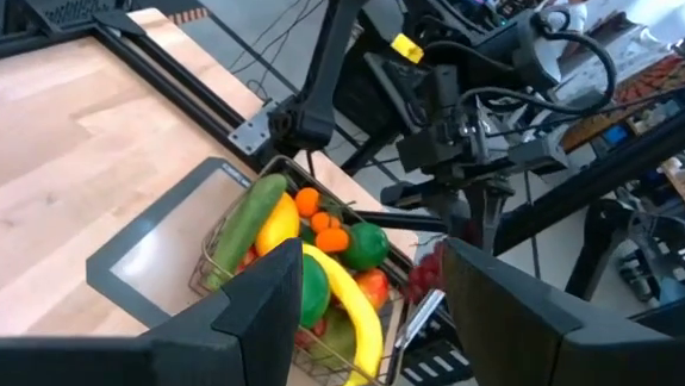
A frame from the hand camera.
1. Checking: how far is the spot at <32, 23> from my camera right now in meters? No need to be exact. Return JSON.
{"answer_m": 0.55}
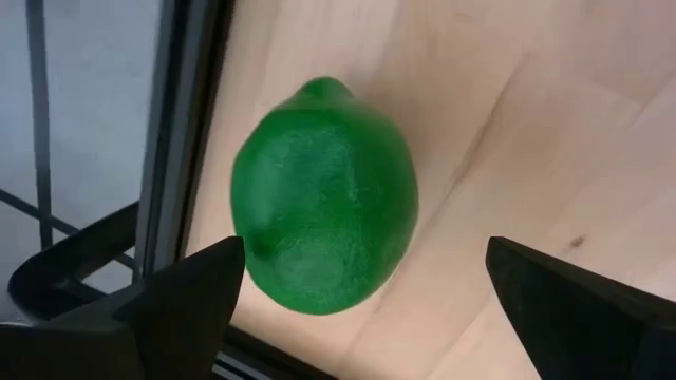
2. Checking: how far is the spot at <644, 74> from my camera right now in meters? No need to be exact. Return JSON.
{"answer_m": 0.11}
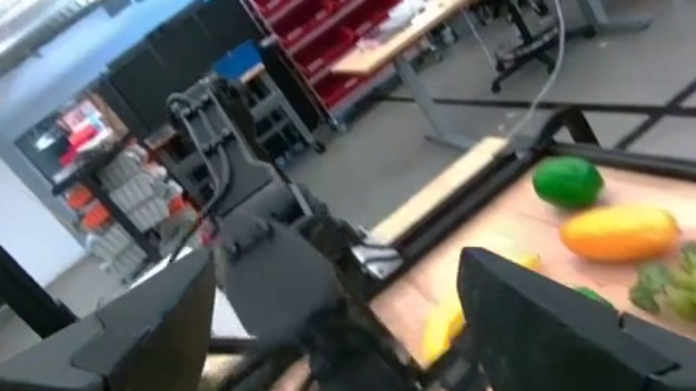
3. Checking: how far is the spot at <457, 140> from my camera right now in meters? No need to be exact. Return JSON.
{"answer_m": 3.11}
